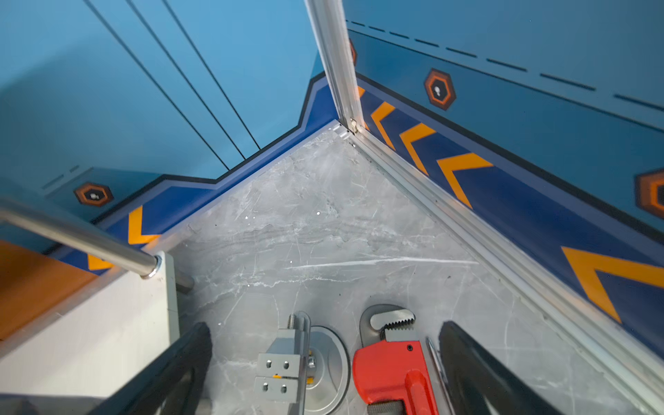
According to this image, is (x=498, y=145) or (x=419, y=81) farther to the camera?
(x=419, y=81)

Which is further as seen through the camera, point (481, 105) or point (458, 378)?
point (481, 105)

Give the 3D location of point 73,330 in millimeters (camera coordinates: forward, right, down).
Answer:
(286, -308, 150)

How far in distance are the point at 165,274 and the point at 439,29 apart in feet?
1.33

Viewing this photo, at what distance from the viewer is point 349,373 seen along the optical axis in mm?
230

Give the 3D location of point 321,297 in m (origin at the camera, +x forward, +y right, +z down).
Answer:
(0.283, -0.004, 0.110)

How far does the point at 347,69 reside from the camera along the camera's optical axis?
1.348 ft

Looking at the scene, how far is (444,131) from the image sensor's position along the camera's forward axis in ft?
0.98

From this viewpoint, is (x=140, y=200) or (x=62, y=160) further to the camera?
(x=140, y=200)

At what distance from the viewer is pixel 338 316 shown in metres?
0.27

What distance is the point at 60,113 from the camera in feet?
1.00

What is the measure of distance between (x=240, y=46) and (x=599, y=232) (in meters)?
0.47

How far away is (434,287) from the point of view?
0.25 metres

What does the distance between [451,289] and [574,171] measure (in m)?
0.14

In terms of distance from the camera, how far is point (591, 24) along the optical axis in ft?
0.47

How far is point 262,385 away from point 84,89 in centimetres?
40.0

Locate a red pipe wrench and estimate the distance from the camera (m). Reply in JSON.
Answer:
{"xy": [393, 370], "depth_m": 0.203}

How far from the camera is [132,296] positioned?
0.29m
